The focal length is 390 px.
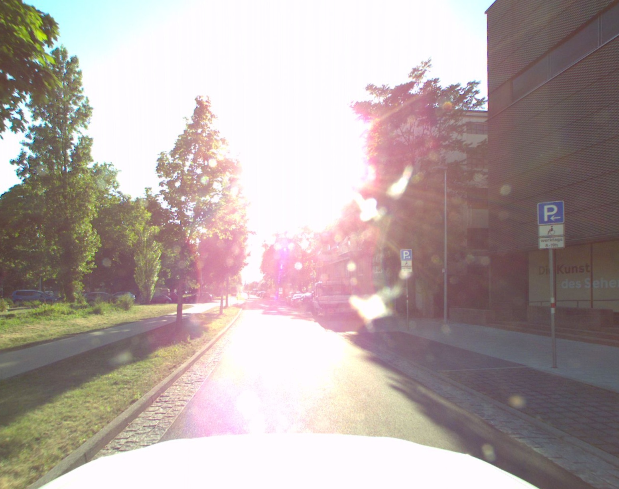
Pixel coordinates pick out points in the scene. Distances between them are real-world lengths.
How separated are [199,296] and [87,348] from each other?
44.5m

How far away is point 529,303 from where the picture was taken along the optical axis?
18.3 meters

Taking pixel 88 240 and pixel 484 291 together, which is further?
pixel 88 240

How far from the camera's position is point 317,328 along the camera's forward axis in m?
16.4

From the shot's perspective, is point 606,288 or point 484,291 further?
point 484,291

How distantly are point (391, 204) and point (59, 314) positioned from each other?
59.5 feet

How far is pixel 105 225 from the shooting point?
47.0 metres

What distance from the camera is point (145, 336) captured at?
11.3 metres

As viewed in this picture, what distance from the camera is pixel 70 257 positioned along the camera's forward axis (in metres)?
30.2

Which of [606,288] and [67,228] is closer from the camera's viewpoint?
[606,288]

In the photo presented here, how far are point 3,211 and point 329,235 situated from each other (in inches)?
1640

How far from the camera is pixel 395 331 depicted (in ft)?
48.4

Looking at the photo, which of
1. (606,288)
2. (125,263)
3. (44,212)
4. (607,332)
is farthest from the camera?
(125,263)

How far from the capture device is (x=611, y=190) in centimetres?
1438

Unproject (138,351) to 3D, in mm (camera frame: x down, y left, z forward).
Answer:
(2556, 4177, 8855)

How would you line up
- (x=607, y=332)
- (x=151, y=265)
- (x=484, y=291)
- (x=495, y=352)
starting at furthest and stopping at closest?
(x=151, y=265) → (x=484, y=291) → (x=607, y=332) → (x=495, y=352)

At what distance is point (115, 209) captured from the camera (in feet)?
168

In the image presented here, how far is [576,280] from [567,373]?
10986 mm

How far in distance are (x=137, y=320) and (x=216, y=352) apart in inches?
385

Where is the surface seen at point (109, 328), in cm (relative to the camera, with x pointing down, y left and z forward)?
(303, 734, 1330)

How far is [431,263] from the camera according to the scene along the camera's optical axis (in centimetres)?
2631

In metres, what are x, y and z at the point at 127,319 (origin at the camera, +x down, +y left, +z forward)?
(3.65, 8.98, 18.01)

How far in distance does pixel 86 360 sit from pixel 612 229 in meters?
16.5
